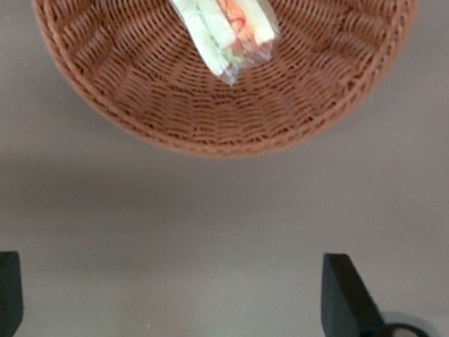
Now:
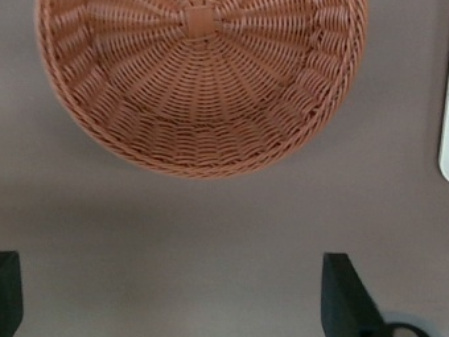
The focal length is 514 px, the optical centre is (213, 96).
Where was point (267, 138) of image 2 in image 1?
[297, 111]
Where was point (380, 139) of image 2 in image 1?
[422, 112]
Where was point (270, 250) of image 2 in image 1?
[292, 231]
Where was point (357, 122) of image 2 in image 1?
[396, 93]
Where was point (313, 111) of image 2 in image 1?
[352, 82]
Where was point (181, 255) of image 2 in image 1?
[195, 237]
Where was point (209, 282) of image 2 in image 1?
[225, 264]
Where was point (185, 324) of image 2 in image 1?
[198, 308]
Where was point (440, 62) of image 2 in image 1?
out of view
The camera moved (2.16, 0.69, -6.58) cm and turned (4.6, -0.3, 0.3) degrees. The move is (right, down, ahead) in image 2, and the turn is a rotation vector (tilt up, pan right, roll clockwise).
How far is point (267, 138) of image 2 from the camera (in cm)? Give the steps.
Match in image 1: (297, 111)
Lens distortion: small
With the camera's turn undone = (297, 111) rotated by (-4.6, 0.3, -0.3) degrees = (300, 152)
Disparity in x = 300 − 267 = 33 px
Pixels from centre = 300 − 213 = 87 px
Depth = (focal length × move right − pixels from centre × move ahead) ÷ disparity = (514 × 2.16 − 87 × (-6.58)) ÷ 33 = (1110.24 − (-572.46)) ÷ 33 = 1682.7 ÷ 33 = 51.0 cm
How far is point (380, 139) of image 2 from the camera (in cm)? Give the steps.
Match in image 1: (422, 112)
Lens distortion: small
With the camera's turn undone = (422, 112) rotated by (-4.6, 0.3, -0.3) degrees = (427, 152)
Disparity in x = 427 − 380 = 47 px
Pixels from centre = 427 − 213 = 214 px
Depth = (focal length × move right − pixels from centre × move ahead) ÷ disparity = (514 × 2.16 − 214 × (-6.58)) ÷ 47 = (1110.24 − (-1408.12)) ÷ 47 = 2518.36 ÷ 47 = 53.6 cm
